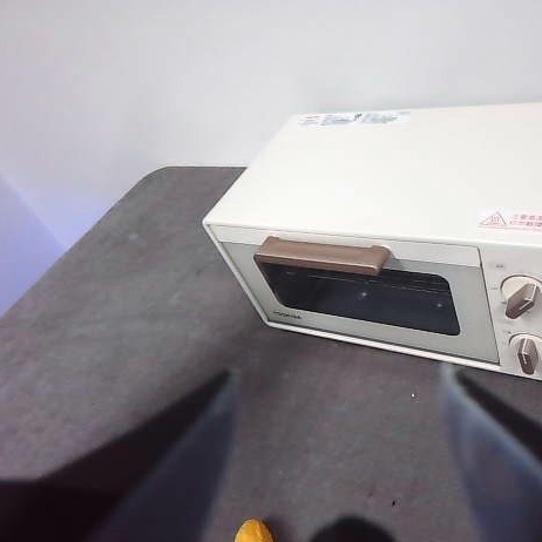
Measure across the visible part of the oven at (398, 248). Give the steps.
Actual size: about 26.8 cm
Opposite edges: (379, 348), (426, 109)
Size in the image = sqrt((426 - 379)^2 + (348 - 109)^2) = 244 px
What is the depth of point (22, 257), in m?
1.46
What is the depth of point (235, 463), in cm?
57.7
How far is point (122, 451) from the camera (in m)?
0.09
